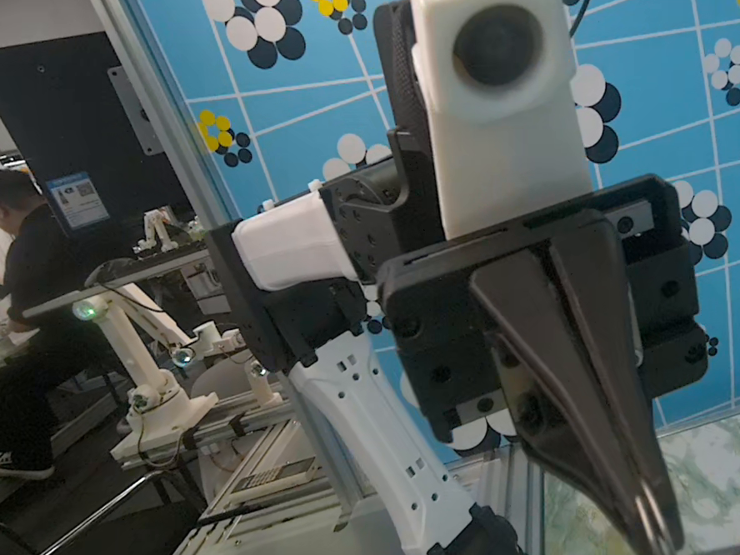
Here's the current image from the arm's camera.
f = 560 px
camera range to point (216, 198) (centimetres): 82.9
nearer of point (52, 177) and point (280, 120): point (280, 120)
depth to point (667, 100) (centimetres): 62.6
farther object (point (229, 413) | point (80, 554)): point (80, 554)
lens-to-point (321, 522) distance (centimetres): 90.8
